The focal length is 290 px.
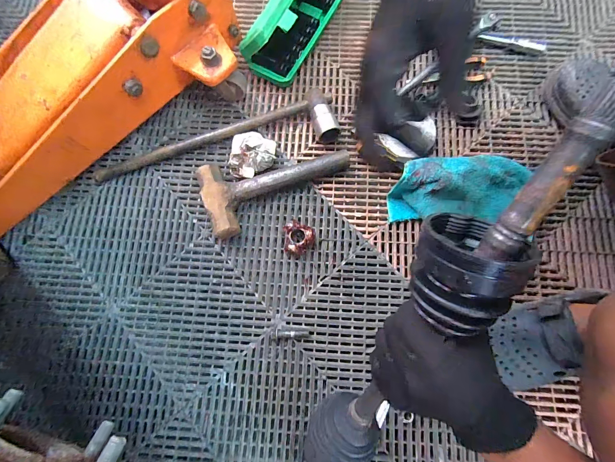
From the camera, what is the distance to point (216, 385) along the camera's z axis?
47.0 centimetres

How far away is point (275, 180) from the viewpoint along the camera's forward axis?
1.640 ft

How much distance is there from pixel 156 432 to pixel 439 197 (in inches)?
23.15

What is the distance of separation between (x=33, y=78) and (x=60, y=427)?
537 mm

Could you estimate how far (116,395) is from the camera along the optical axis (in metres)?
0.47

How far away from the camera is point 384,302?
19.27 inches

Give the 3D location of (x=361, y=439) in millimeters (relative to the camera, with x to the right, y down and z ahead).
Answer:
(59, 228, 322)

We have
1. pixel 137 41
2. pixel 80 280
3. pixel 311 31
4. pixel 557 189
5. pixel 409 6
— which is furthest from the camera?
pixel 311 31

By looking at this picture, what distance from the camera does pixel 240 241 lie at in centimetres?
52.3

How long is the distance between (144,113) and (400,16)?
504 millimetres

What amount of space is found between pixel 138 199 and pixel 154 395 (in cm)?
33.6

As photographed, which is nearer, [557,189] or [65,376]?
[557,189]

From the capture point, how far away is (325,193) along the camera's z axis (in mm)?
530

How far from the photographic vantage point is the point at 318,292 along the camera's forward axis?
19.50 inches

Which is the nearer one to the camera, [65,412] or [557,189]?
[557,189]

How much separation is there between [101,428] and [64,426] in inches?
12.49

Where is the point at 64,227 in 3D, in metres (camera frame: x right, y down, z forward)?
(-0.437, -0.007, 0.527)

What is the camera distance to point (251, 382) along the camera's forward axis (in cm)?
46.9

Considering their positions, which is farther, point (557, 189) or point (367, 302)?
point (367, 302)

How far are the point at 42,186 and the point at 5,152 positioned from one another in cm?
6.3

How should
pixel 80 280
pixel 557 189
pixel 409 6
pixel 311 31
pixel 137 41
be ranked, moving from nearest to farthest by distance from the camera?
pixel 557 189 < pixel 409 6 < pixel 137 41 < pixel 80 280 < pixel 311 31

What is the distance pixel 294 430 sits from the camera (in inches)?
17.70

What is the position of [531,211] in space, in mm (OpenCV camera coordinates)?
(135, -12, 176)
